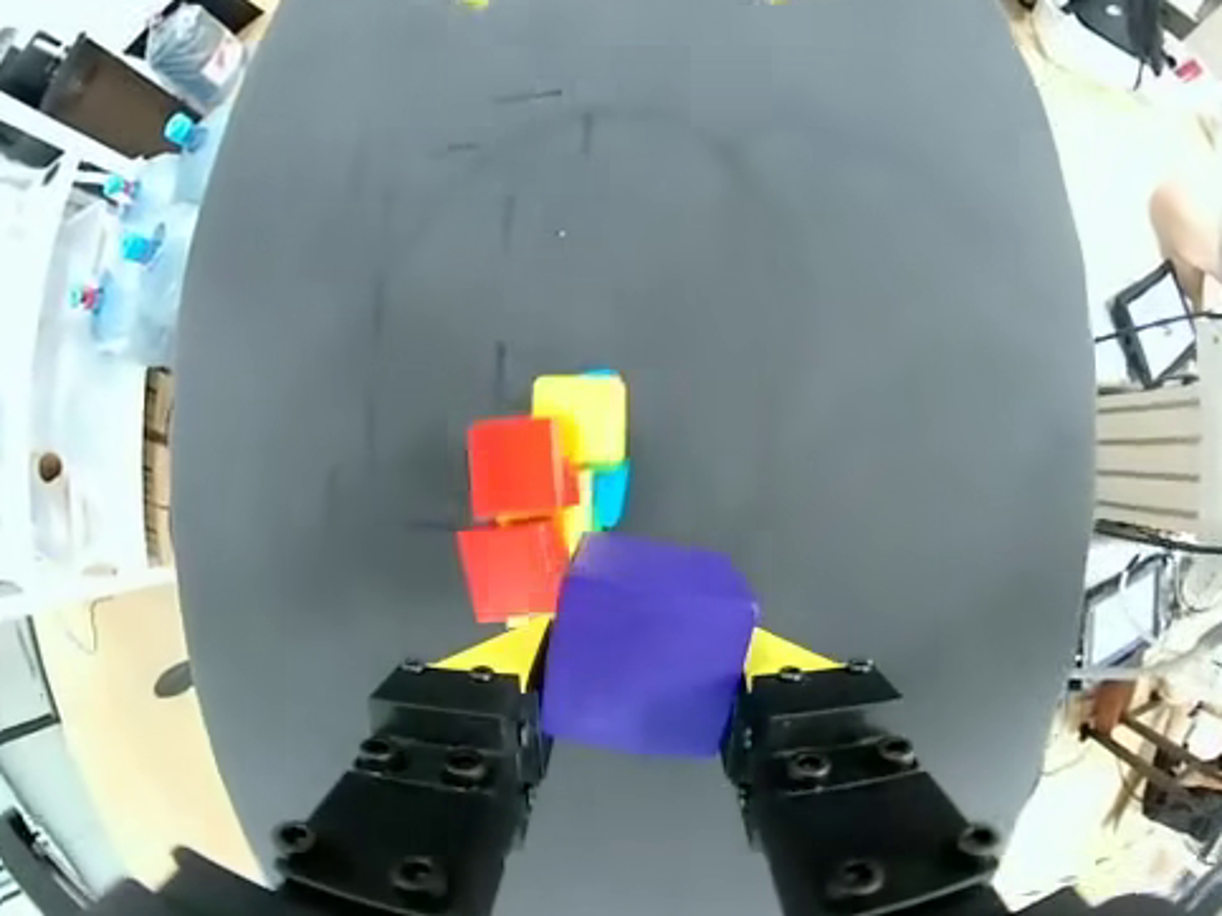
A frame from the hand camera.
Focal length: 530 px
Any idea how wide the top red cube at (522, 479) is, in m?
approximately 0.032 meters

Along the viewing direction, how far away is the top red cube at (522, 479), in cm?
approximately 16.3 centimeters

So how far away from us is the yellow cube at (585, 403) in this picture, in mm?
approximately 192 millimeters

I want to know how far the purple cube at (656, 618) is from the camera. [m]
approximately 0.076 meters

